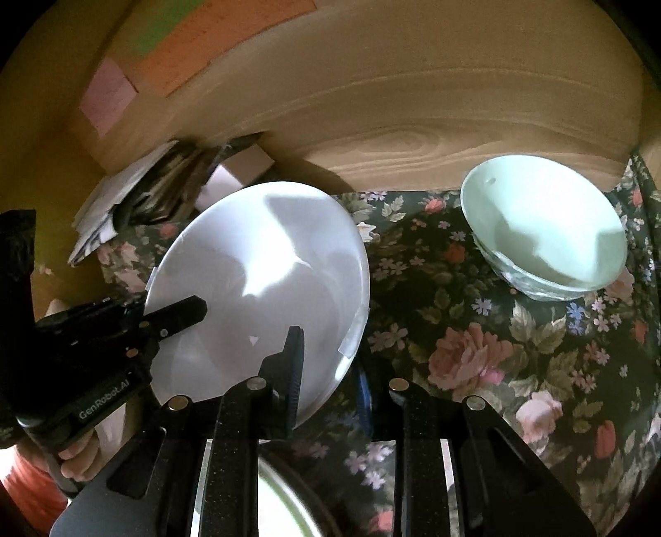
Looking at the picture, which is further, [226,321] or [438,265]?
[438,265]

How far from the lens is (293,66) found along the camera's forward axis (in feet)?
0.547

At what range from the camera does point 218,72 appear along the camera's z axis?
176mm

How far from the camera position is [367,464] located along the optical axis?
0.400ft

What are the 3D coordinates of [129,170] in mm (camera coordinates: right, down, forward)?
(-283, -149, 270)

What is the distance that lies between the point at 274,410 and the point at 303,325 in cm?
7.7

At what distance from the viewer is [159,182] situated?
219 mm

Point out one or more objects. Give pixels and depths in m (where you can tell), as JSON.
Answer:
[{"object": "white bowl", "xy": [256, 269], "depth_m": 0.172}, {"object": "mint green bowl", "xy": [545, 231]}]

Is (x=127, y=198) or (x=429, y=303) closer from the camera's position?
(x=429, y=303)

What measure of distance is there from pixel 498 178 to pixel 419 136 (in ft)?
0.266

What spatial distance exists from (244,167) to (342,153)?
0.099 m

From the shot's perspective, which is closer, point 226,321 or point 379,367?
point 379,367

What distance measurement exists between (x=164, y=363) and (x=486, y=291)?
0.724 ft

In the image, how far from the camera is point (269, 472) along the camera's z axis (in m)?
0.112

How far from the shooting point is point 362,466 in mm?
123

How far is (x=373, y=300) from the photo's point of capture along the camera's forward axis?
191 mm

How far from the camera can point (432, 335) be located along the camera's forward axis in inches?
6.20

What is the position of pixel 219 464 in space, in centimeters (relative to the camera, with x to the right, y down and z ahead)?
(-2.4, 4.4, 4.3)
